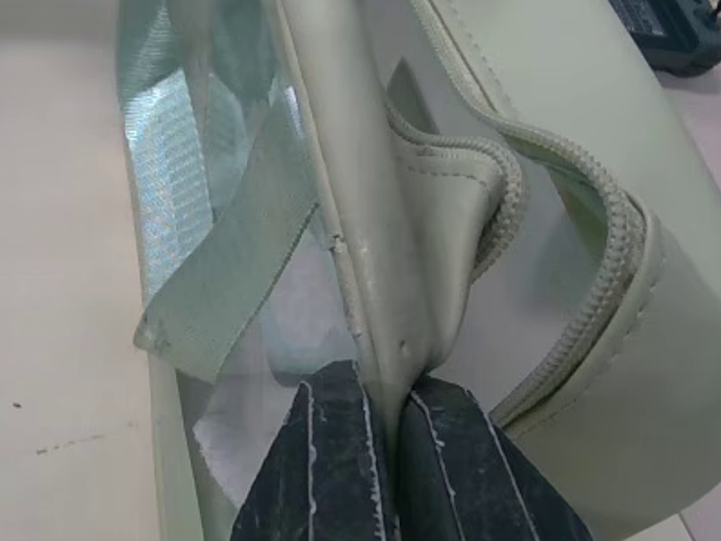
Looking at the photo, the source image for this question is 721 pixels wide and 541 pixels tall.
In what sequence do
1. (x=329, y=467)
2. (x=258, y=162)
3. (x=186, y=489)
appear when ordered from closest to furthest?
(x=329, y=467) < (x=258, y=162) < (x=186, y=489)

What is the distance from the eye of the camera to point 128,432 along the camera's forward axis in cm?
22.9

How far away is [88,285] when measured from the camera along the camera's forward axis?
0.258 meters

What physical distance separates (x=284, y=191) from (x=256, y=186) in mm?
13

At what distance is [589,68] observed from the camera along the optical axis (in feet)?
0.431

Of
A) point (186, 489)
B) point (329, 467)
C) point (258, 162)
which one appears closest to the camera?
point (329, 467)

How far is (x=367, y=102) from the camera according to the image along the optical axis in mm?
97

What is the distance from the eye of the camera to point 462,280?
9.3 cm

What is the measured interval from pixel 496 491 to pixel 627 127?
2.97 inches

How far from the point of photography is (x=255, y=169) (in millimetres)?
124

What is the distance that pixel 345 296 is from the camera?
0.089m

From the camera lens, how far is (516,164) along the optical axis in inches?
3.97

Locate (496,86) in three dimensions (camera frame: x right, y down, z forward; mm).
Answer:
(24, -33, 132)

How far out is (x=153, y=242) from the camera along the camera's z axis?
0.834 ft

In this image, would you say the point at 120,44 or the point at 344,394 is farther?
the point at 120,44

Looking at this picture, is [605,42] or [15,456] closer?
[605,42]

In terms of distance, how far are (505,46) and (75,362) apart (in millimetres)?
176

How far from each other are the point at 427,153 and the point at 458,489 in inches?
2.04

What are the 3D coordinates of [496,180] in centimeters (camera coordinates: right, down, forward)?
(1.8, -1.2, 9.8)

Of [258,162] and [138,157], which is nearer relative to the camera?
[258,162]

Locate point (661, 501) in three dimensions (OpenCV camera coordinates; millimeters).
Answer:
(53, 41, 126)

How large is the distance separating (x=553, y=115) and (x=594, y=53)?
2.1 cm

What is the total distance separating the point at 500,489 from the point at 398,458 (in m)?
0.018
